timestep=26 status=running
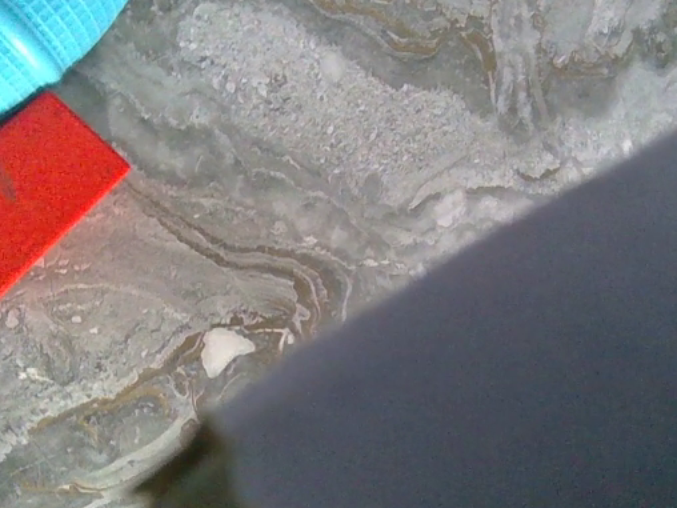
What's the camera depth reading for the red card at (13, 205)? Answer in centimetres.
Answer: 14.6
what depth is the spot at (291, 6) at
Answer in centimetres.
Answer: 21.5
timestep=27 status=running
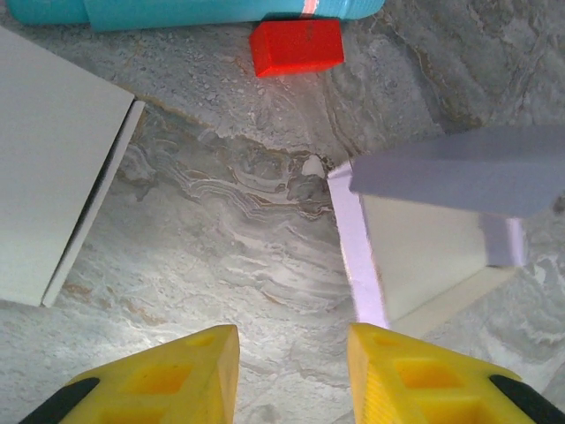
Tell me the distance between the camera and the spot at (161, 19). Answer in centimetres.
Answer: 20.6
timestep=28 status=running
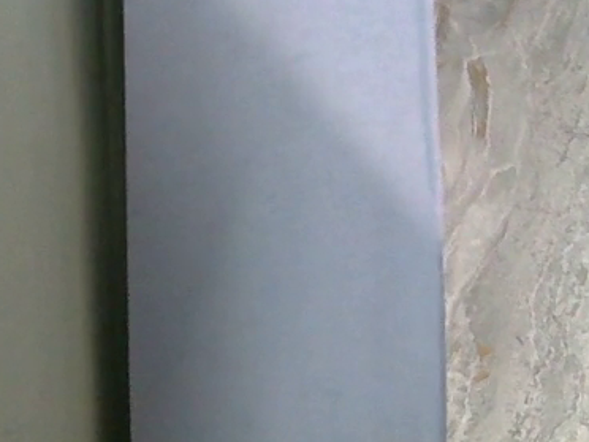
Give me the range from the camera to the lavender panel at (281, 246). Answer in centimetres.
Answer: 5.6
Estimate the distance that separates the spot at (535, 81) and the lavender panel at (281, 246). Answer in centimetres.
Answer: 16.4
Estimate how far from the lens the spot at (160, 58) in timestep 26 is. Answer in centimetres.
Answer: 19.1
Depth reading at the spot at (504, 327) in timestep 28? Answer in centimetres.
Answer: 19.3
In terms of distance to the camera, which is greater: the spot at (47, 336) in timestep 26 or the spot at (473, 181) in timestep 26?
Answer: spot at (473, 181) in timestep 26
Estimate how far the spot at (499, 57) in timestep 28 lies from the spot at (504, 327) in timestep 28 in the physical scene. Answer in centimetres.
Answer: 8.3
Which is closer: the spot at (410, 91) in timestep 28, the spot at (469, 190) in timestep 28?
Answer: spot at (410, 91) in timestep 28
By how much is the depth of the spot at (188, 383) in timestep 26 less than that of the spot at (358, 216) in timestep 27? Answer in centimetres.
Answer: 3.4
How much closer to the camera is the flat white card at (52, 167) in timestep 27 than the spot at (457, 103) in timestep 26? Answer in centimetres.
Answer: 8.3
